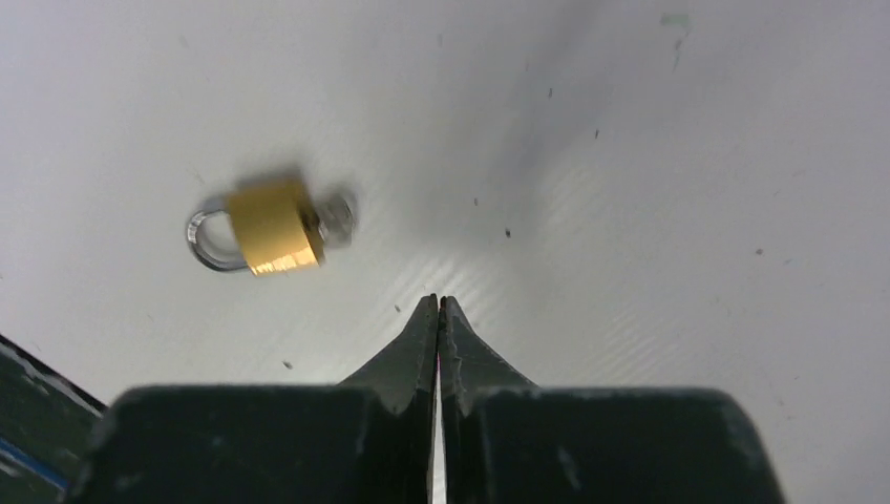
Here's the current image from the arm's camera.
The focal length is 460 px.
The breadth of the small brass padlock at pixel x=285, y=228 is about 4 centimeters.
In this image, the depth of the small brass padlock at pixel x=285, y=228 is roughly 18 centimeters.
